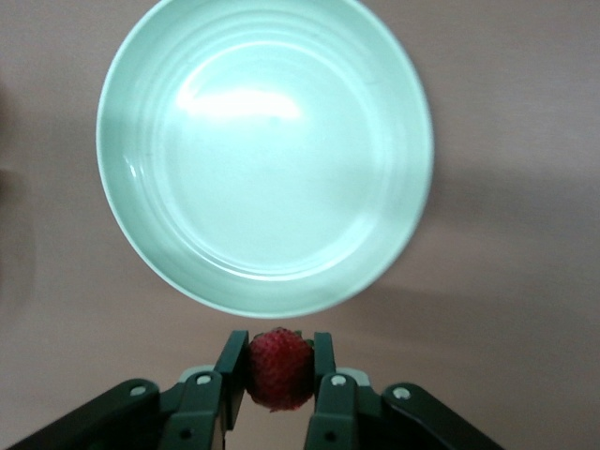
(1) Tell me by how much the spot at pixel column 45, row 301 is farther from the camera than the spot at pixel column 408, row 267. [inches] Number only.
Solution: 1.8
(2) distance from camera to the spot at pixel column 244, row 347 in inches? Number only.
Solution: 5.9
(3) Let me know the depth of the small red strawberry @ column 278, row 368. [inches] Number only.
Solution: 5.5
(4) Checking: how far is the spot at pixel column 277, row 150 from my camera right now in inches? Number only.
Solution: 9.0
